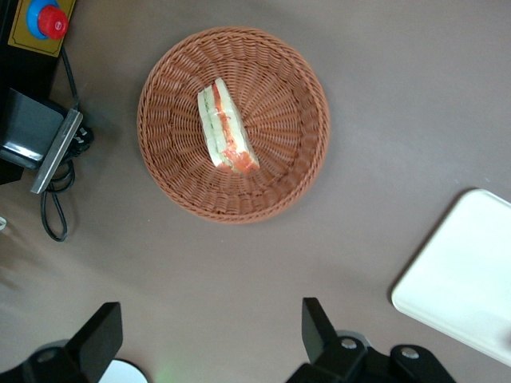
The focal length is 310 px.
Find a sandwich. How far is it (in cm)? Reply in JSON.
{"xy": [226, 127], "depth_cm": 42.1}
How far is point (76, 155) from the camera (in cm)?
53.0
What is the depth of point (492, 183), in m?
0.52
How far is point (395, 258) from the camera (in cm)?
56.8
